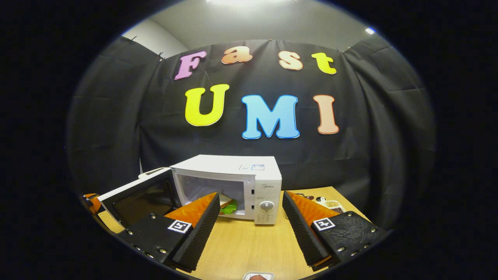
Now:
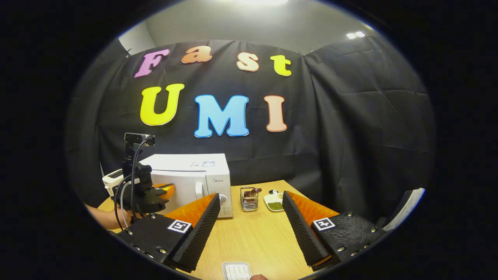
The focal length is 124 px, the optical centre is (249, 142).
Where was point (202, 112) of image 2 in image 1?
[250, 113]
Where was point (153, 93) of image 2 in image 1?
[197, 94]
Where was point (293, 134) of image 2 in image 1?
[345, 137]
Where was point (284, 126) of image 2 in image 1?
[336, 128]
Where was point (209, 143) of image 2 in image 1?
[257, 145]
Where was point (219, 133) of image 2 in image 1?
[268, 134]
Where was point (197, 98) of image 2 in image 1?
[243, 99]
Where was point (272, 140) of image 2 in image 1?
[323, 143]
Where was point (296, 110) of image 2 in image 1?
[347, 111]
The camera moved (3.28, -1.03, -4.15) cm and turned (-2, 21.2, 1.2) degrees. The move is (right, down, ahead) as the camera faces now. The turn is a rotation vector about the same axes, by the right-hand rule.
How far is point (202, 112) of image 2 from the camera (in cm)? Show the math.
Match in image 1: (250, 113)
Lens distortion: too large to triangulate
Depth ≈ 70.7 cm
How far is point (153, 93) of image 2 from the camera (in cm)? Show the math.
Match in image 1: (197, 94)
Lens distortion: too large to triangulate
Depth ≈ 59.4 cm
